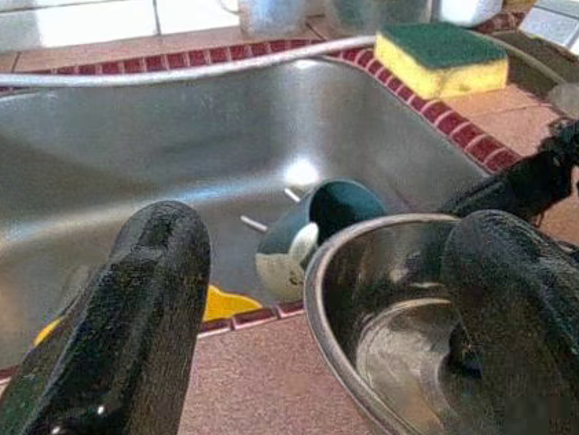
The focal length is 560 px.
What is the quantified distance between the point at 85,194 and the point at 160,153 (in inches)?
3.11

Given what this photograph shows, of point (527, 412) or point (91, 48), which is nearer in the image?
point (527, 412)

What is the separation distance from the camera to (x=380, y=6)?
0.48 m

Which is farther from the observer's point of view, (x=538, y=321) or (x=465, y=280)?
(x=465, y=280)

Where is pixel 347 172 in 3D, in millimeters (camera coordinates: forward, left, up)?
(529, -55, 43)

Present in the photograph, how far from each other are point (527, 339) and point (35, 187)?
0.50m

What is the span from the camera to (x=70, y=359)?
0.06 meters

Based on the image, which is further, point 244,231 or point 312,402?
point 244,231

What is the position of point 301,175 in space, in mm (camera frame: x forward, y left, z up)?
(564, -13, 43)

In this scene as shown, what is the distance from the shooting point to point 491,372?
91mm

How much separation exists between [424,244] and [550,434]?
0.526 feet

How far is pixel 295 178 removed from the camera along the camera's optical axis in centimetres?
56.5

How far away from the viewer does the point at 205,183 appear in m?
0.56

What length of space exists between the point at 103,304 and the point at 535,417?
2.32 inches

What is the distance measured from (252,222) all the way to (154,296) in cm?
46.9

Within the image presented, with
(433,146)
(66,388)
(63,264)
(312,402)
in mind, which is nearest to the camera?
(66,388)

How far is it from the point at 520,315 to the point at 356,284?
134mm

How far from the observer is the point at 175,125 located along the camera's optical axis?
517mm

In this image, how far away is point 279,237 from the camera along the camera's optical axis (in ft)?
1.33

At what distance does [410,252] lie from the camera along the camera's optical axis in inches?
8.98

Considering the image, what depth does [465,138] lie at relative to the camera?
37.0cm

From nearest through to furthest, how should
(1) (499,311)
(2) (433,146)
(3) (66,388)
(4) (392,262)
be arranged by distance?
(3) (66,388) → (1) (499,311) → (4) (392,262) → (2) (433,146)

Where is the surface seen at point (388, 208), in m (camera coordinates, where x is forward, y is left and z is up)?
(0.472, -0.084, 0.008)
